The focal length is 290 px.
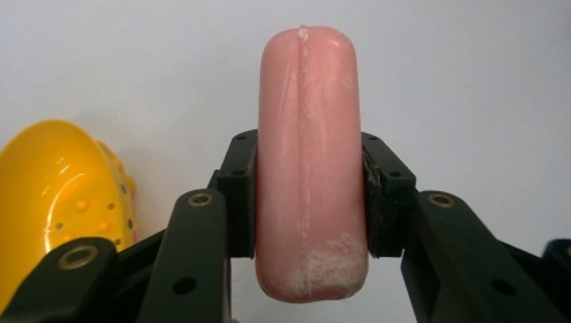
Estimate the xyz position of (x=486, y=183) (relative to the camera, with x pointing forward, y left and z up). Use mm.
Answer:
(236, -164, -18)

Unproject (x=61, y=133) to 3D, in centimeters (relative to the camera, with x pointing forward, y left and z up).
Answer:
(17.4, 13.5, 1.7)

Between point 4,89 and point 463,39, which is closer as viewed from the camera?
point 4,89

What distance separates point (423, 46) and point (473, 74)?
0.052 m

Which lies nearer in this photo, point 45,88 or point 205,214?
point 205,214

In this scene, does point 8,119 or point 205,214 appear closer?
point 205,214

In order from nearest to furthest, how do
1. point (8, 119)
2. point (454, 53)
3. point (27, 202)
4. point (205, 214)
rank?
point (205, 214) < point (27, 202) < point (8, 119) < point (454, 53)

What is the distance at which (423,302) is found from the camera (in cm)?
6.9

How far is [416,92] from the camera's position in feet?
0.853

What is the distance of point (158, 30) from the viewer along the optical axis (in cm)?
26.2

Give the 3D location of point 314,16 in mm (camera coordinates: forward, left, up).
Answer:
(280, -28, 139)

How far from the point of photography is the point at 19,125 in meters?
0.224

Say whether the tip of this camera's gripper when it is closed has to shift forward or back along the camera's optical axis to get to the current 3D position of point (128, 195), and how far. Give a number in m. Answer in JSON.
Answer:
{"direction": "forward", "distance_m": 0.060}

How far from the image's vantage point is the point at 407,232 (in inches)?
3.11

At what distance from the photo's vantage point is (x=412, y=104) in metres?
0.256

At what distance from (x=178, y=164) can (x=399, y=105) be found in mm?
190

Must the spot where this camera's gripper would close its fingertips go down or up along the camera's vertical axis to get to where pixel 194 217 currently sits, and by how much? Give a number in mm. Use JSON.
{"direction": "down", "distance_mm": 18}

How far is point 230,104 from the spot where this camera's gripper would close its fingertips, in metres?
0.151

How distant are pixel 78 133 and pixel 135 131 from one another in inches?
2.28

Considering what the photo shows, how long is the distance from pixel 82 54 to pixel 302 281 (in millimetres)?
275

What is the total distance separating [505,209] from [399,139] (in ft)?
0.325

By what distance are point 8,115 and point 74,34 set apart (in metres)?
0.086

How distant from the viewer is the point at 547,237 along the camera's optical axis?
8.87 inches

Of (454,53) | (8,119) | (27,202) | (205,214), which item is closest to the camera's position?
(205,214)

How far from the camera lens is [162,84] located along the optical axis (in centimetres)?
24.5

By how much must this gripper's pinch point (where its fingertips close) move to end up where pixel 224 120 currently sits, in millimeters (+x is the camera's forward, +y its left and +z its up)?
(130, 55, 29)

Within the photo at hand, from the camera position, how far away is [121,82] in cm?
24.2
